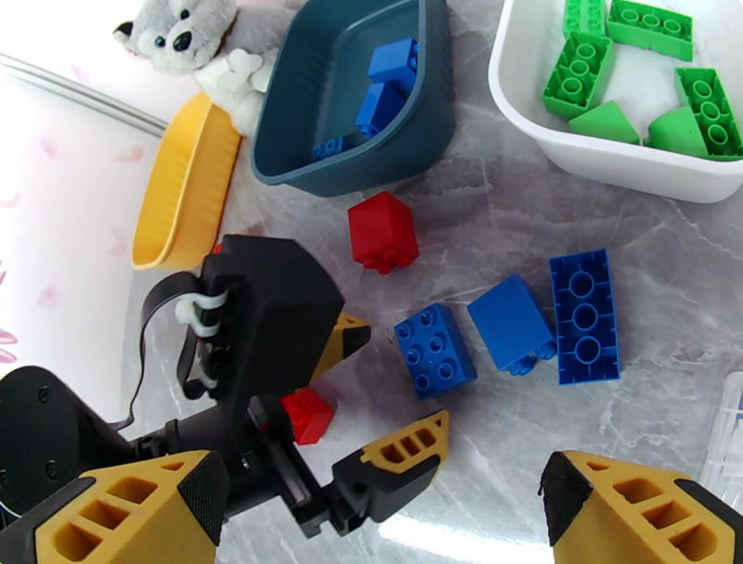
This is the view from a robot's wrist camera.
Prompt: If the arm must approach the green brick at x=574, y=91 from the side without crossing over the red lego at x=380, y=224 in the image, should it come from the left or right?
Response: right

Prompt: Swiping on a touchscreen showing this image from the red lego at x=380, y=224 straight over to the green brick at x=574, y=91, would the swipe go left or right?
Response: right

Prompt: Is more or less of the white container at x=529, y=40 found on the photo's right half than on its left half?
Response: more

